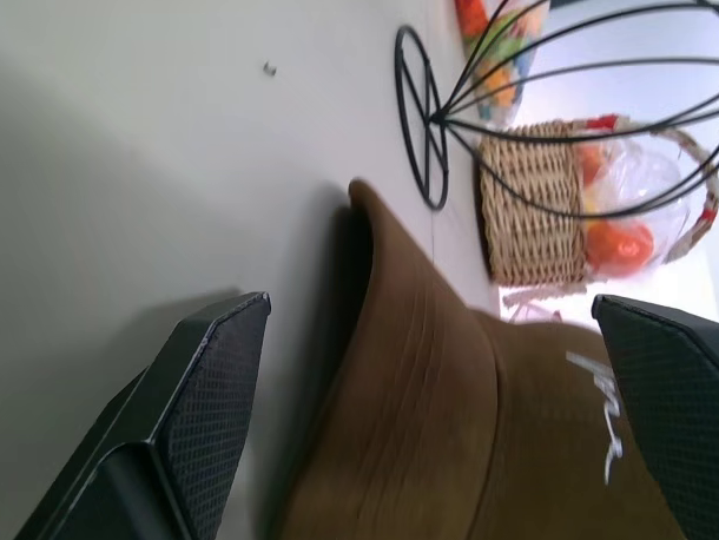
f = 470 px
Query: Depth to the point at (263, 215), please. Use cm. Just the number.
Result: 12.2
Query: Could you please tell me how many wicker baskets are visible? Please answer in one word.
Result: One
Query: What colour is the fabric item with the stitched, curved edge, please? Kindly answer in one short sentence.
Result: The fabric item is brown.
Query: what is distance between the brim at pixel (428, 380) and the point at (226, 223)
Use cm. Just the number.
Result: 7.4
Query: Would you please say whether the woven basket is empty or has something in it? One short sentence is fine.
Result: The woven basket has something in it.
